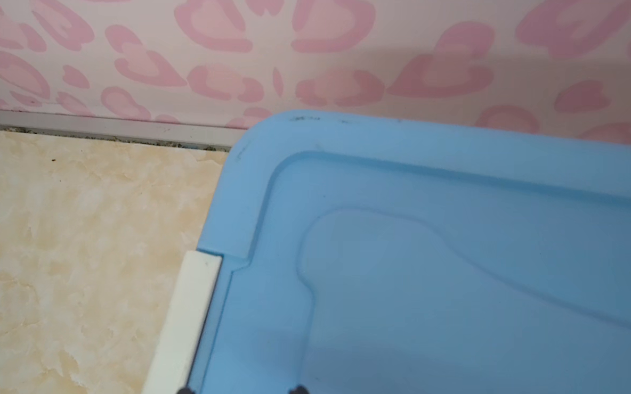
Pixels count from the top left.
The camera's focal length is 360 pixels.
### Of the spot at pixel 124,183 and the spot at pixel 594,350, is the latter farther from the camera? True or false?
false

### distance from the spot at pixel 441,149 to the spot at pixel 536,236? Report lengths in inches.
1.7 in

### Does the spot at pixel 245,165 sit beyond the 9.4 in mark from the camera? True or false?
false

